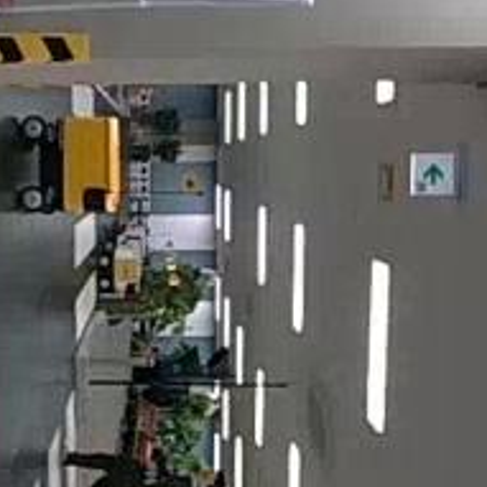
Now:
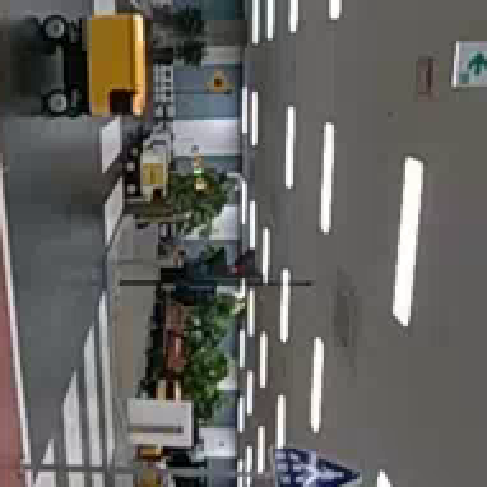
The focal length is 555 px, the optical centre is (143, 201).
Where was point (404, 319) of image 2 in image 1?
[378, 424]
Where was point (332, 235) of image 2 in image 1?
[305, 335]
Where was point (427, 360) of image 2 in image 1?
[403, 470]
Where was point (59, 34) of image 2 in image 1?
[37, 133]
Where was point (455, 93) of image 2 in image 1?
[413, 200]
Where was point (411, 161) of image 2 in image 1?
[377, 264]
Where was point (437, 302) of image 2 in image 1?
[409, 407]
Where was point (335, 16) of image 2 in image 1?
[301, 122]
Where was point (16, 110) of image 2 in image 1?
out of view
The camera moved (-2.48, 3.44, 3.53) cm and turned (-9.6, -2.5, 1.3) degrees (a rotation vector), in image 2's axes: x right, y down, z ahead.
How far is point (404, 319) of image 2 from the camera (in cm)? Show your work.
Match in image 1: (378, 424)
Lens distortion: small
With the camera's turn undone = (378, 424) rotated by (9.6, 2.5, -1.3) degrees = (398, 320)
Parallax in x = 398 - 404 = -6 px, too small to triangulate
Depth by eye ≈ 426.6 cm
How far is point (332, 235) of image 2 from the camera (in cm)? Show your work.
Match in image 1: (305, 335)
Lens distortion: small
With the camera's turn undone = (305, 335) rotated by (9.6, 2.5, -1.3) degrees = (329, 237)
Parallax in x = 329 - 332 = -3 px, too small to triangulate
Depth by eye ≈ 640.7 cm
